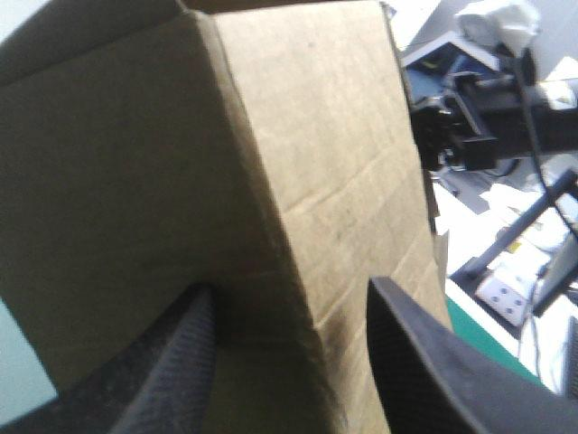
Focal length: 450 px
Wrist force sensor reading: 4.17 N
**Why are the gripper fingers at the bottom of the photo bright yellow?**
They aren't bright yellow; they are dark, close to black.

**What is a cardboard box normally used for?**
Storing or shipping things

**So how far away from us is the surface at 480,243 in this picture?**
about 1.547 m

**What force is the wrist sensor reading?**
The wrist force sensor reads 4.17 N.

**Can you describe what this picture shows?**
A brown cardboard box is tilted close to the camera, with two dark gripper fingers at the bottom edge and blurry black and white equipment in the background.

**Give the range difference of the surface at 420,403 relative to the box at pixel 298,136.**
about -0.043 m

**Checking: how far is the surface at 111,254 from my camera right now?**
about 0.125 m

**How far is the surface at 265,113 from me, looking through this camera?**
about 0.107 m

